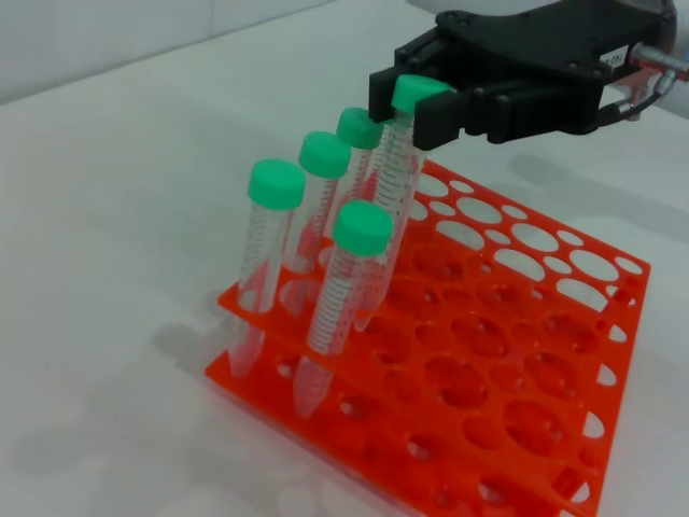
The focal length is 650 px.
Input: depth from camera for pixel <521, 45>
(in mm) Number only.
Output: 269
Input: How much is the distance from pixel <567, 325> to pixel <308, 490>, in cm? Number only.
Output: 16.5
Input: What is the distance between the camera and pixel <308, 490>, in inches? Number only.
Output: 11.0
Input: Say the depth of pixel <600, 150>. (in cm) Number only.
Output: 66.3
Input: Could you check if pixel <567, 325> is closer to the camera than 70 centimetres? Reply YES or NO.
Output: YES
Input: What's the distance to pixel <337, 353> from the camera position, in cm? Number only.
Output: 27.1
